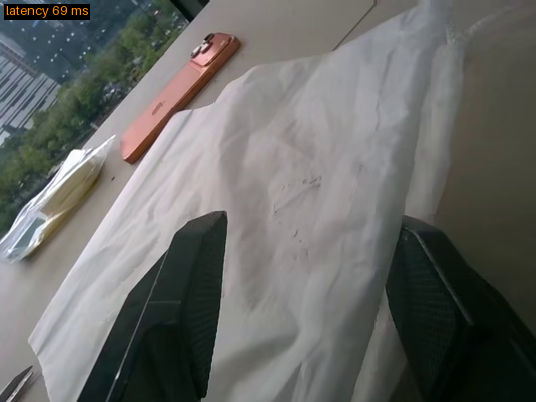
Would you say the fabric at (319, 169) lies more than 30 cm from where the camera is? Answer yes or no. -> No
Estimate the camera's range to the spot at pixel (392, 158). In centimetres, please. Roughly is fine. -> 10 cm
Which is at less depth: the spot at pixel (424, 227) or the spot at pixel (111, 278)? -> The spot at pixel (424, 227)
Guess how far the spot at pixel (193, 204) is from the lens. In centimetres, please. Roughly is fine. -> 20 cm
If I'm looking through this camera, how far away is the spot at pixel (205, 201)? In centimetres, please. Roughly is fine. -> 19 cm
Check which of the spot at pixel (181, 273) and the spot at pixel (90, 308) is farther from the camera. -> The spot at pixel (90, 308)
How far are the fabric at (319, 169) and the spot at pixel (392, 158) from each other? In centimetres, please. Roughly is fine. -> 4 cm
